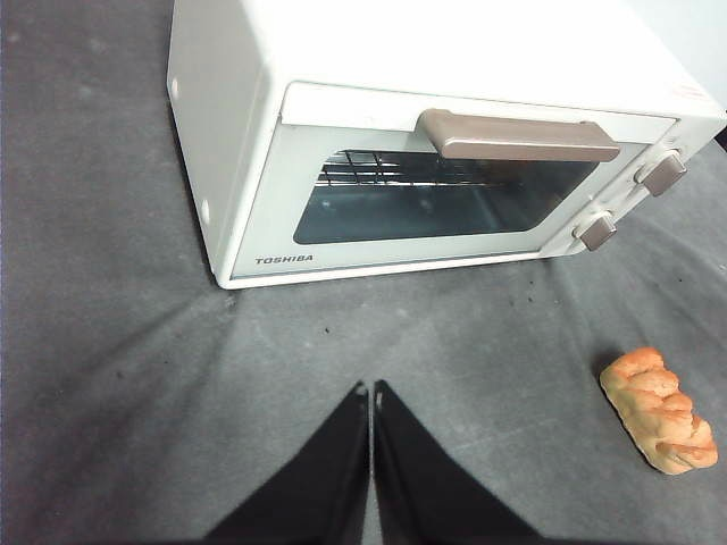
Okay, how far behind point [533, 144] does point [609, 179] sit?
A) 0.395 m B) 0.132 m C) 0.228 m D) 0.682 m
Answer:
B)
Give me the depth of point [262, 142].
A) 0.249 m B) 0.127 m
Answer:
A)
Give the depth of point [494, 135] relative to the camera.
A) 0.171 m B) 0.271 m C) 0.431 m D) 0.107 m
Answer:
B)
